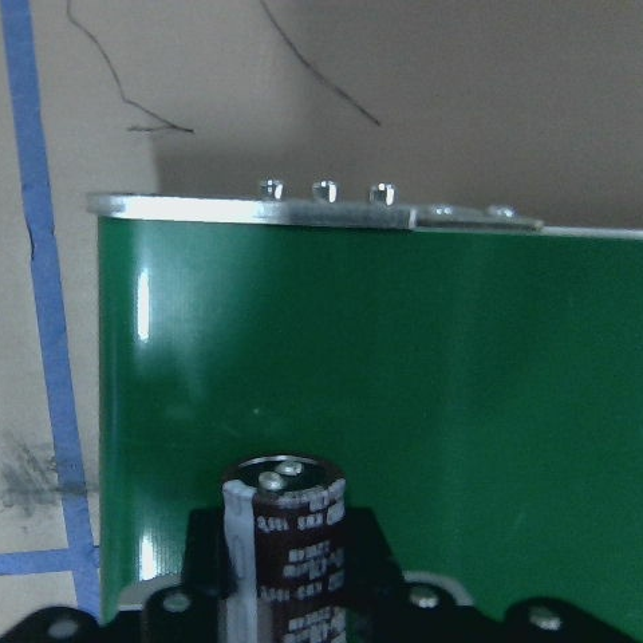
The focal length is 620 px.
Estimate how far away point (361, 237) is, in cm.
15.3
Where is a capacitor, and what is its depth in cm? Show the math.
Pixel: (286, 536)
Edges: (228, 549), (343, 549)
Size in the image = 343 - 228 = 115 px
Actual size ~ 2.7 cm
Depth = focal length * actual size / size in the image = 620 * 2.7 / 115 = 14.6 cm
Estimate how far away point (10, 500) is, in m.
0.246
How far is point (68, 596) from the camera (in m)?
0.255
